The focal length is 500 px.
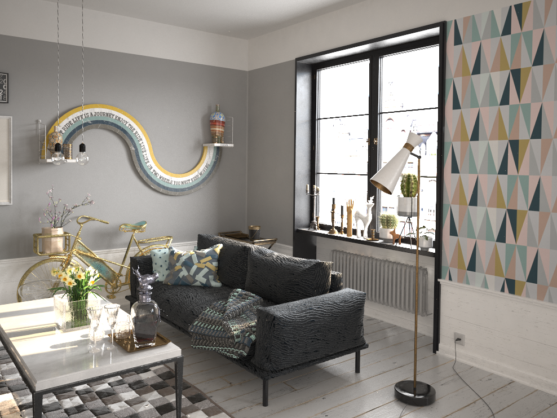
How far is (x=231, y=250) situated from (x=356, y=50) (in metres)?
2.22

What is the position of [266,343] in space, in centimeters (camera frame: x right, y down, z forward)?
(-7, 82, 311)

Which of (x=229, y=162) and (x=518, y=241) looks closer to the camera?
(x=518, y=241)

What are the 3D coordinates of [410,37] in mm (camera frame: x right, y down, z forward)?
(1125, -1463, 4181)

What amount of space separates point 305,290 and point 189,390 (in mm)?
1022

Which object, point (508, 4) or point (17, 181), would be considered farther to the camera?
point (17, 181)

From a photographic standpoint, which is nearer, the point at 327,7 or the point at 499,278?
the point at 499,278

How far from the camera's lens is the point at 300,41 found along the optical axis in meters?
5.22

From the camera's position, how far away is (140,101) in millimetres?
5220

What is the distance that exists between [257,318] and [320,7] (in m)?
3.07

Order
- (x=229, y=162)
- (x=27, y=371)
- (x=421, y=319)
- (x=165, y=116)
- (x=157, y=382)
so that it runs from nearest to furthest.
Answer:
1. (x=27, y=371)
2. (x=157, y=382)
3. (x=421, y=319)
4. (x=165, y=116)
5. (x=229, y=162)

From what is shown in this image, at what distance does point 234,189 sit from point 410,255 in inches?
92.9

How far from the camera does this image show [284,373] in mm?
3166

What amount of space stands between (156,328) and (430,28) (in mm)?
3038

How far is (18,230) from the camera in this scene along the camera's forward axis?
4624 mm

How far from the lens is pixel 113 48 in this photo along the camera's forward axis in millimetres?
5000

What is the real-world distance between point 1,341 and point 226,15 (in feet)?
11.8

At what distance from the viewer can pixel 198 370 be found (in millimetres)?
3659

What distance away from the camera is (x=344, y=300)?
11.4 feet

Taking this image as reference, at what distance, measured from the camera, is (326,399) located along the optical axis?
3.25 m

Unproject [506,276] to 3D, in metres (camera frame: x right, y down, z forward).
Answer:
(1.62, 0.47, 3.59)

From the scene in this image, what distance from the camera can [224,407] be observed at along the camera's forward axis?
10.3ft

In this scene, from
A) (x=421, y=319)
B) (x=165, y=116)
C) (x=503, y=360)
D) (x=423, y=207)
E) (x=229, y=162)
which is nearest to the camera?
(x=503, y=360)
